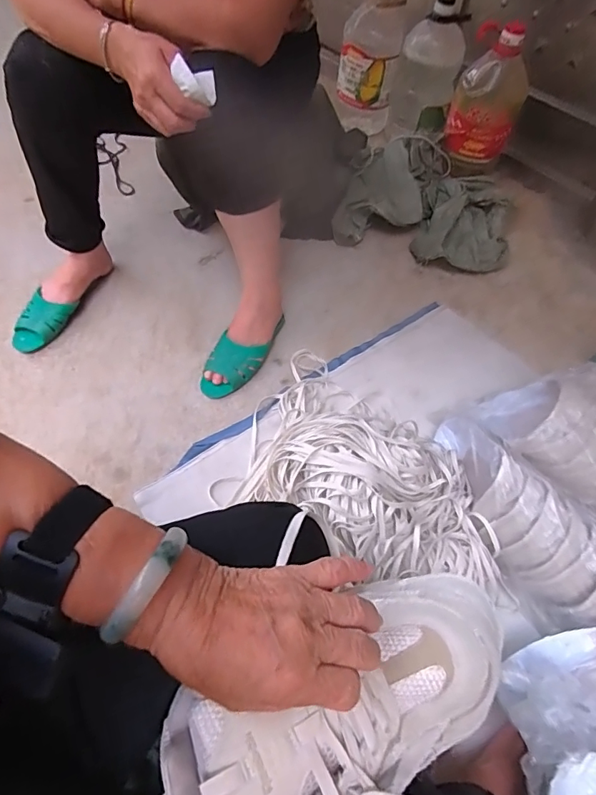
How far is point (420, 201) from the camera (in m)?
1.08
